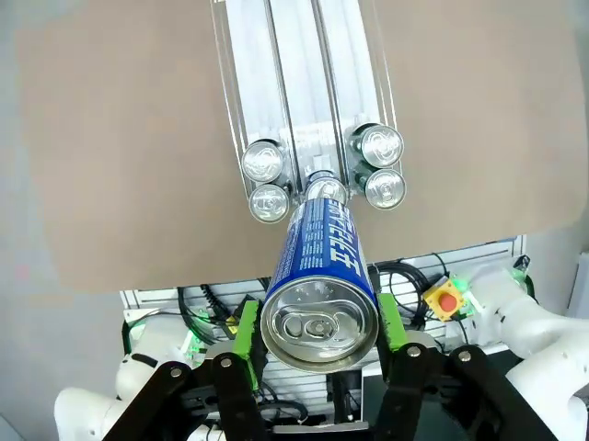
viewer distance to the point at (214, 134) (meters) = 0.525
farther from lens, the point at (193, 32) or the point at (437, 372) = point at (193, 32)
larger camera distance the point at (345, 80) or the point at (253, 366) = point at (345, 80)
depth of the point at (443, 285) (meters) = 0.680
